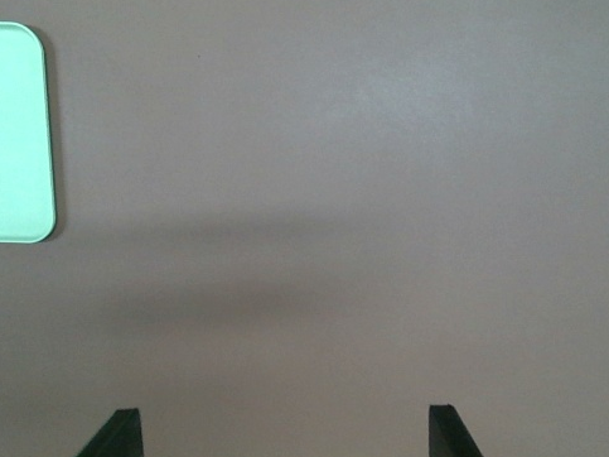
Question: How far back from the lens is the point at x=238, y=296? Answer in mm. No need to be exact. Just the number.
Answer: 636

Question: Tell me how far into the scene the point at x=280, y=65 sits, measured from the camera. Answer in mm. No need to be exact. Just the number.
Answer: 584

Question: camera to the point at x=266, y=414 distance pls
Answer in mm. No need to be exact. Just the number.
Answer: 663

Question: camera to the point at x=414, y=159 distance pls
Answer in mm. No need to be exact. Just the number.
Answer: 594

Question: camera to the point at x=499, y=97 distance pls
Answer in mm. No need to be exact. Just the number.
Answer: 575

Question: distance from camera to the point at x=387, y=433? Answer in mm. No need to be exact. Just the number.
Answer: 658

